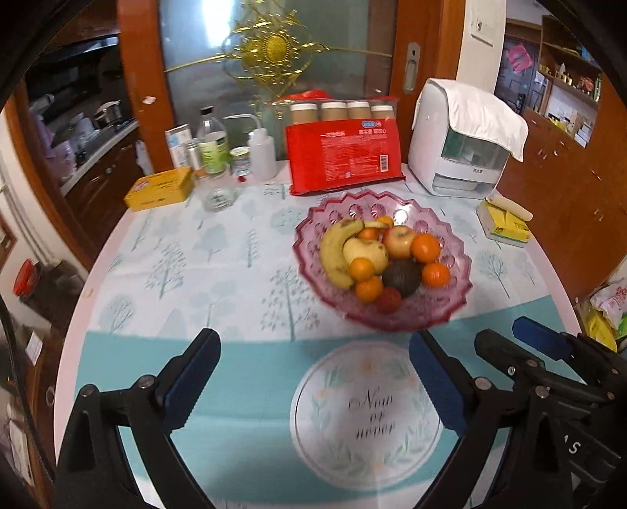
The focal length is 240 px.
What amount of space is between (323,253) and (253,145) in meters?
0.336

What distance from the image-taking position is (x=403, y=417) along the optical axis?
248 millimetres

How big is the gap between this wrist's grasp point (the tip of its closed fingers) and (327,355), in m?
0.196

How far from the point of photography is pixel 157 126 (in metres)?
0.503

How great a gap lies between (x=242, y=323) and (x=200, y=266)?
0.464ft

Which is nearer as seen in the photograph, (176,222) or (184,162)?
(176,222)

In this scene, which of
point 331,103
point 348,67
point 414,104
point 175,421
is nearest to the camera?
point 175,421

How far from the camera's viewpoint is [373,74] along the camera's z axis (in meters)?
0.482

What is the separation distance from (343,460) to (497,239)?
549mm

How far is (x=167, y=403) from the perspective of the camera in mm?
61

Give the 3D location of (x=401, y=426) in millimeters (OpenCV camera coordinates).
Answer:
(114, 205, 240)

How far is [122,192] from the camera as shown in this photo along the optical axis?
119.7 centimetres

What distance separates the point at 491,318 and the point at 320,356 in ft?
1.007

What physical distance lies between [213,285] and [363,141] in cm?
42.2

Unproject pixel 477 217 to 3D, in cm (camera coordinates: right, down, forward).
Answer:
(42.0, -12.0, 50.1)

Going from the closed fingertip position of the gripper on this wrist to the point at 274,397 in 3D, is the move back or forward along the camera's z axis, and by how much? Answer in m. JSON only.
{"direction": "forward", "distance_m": 0.137}

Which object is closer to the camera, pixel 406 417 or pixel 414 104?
pixel 406 417

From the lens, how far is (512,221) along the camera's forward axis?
418 millimetres

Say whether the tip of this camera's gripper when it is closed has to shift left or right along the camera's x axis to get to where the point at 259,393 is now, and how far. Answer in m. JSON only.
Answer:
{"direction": "left", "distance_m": 0.067}

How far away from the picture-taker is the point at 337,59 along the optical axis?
1.466ft

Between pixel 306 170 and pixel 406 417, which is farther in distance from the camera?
pixel 306 170

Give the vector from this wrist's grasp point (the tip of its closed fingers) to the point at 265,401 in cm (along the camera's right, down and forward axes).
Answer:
(-5.8, 13.6, 13.4)

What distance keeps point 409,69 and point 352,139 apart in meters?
0.301

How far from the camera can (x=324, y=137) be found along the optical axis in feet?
1.452

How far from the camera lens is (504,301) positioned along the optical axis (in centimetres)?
35.0

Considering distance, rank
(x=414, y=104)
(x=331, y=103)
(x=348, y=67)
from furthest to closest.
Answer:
(x=414, y=104) → (x=348, y=67) → (x=331, y=103)

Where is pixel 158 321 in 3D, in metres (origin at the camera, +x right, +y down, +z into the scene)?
(-0.247, 0.090, 0.325)
